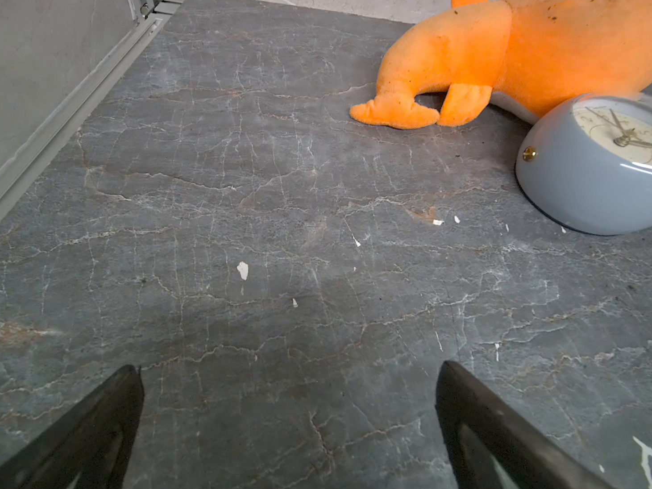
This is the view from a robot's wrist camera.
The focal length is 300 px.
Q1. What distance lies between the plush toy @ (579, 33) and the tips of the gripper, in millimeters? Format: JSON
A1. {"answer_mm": 281}

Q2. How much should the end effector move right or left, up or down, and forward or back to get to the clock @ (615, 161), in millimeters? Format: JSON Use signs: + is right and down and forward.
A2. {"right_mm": 185, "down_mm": -37, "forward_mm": 101}

